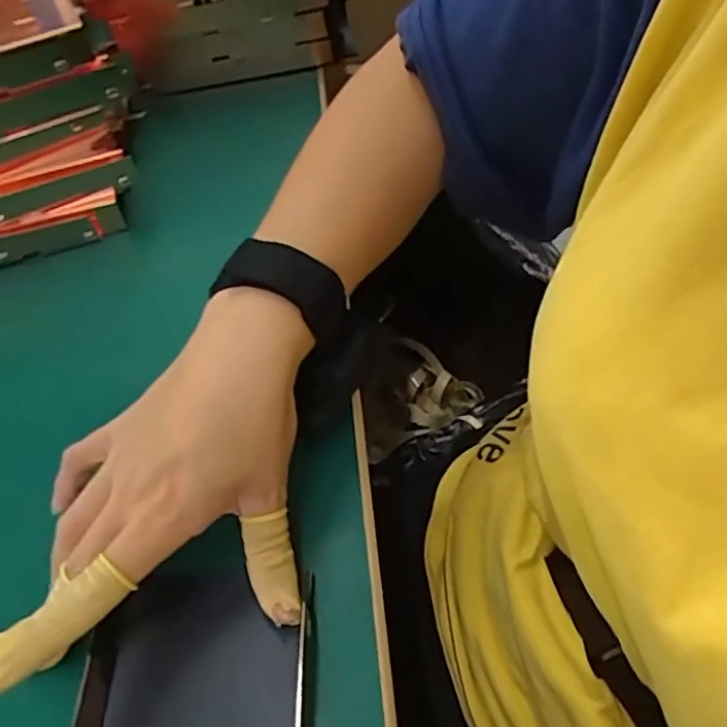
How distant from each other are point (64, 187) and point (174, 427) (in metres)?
0.243

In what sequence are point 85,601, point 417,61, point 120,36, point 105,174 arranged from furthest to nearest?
point 120,36
point 105,174
point 417,61
point 85,601

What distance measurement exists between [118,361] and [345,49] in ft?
1.042

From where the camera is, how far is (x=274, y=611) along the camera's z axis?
0.854 ft

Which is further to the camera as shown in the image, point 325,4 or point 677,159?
point 325,4

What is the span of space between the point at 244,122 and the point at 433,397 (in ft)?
1.583

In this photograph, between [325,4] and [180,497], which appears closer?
[180,497]

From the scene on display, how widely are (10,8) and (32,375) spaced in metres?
0.246

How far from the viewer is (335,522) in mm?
296

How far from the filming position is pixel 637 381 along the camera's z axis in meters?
0.177

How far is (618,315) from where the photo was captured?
7.16 inches

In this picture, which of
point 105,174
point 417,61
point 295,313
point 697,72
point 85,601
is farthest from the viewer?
point 105,174

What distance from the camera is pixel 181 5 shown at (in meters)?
0.457

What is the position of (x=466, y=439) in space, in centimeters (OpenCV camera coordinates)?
(8.9, 6.5, 54.3)

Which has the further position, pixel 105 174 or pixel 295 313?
pixel 105 174

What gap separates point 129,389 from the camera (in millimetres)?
458

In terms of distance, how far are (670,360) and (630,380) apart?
0.040ft

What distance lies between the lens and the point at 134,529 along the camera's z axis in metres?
0.237

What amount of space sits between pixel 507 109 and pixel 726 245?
0.135m

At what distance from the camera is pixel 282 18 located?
1.568 ft

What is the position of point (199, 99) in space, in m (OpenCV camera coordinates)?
(-0.142, -0.227, 0.528)

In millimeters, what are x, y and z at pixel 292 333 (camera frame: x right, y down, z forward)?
(-29, -13, 255)

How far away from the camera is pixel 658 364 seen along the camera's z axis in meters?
0.173
